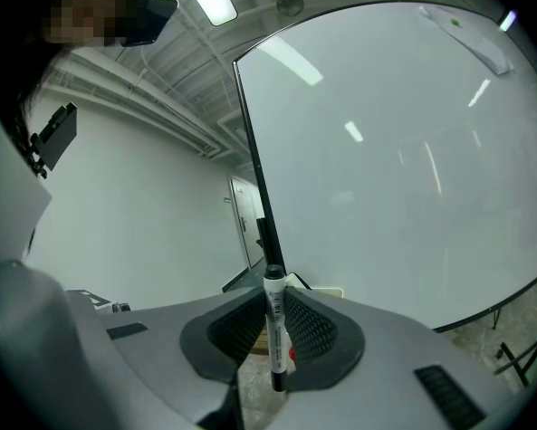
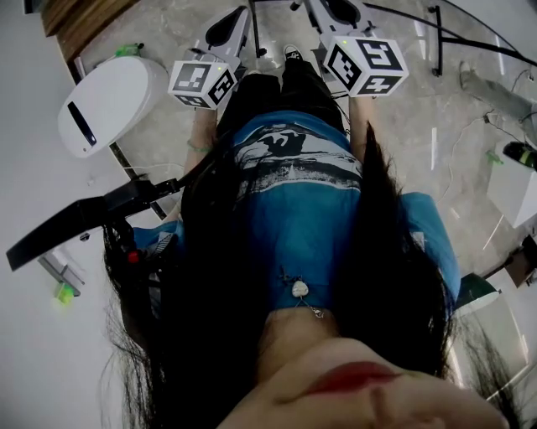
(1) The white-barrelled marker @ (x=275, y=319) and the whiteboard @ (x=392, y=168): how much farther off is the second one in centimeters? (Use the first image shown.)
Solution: Around 8.0 cm deeper.
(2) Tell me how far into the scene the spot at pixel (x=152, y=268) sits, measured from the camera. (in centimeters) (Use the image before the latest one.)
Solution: Depth: 108.7 cm.
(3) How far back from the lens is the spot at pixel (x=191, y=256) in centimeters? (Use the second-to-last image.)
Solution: Close to 160.1 cm.
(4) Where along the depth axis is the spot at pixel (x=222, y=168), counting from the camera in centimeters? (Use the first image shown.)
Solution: I'd estimate 281.5 cm.
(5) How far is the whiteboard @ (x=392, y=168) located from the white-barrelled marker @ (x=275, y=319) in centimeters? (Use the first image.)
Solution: I get 27.6 cm.
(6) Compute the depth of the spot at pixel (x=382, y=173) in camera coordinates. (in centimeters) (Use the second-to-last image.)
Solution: I'd say 18.6 cm.
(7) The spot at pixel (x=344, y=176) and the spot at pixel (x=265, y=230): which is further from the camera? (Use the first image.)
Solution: That would be the spot at pixel (x=265, y=230).
